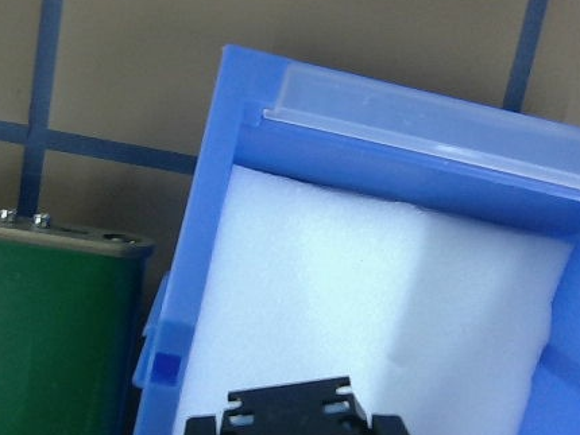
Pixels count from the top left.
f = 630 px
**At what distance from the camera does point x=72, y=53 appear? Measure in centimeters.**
30.4

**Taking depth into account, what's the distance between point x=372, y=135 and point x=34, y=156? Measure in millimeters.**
170

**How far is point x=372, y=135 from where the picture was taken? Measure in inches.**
10.3

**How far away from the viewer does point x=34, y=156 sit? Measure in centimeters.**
30.9

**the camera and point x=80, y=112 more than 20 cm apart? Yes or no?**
Yes.

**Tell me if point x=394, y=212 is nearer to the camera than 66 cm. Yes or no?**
Yes.

